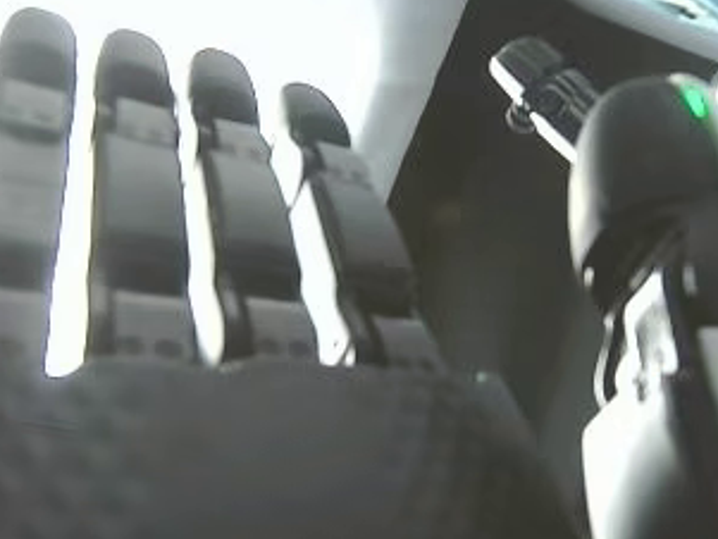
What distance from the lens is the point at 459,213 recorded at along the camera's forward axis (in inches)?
38.87

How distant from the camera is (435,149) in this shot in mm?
978

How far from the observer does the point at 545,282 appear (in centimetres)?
96.4

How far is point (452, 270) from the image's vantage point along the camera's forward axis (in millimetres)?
1007

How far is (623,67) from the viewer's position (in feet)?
3.072

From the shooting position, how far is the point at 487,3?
914 millimetres
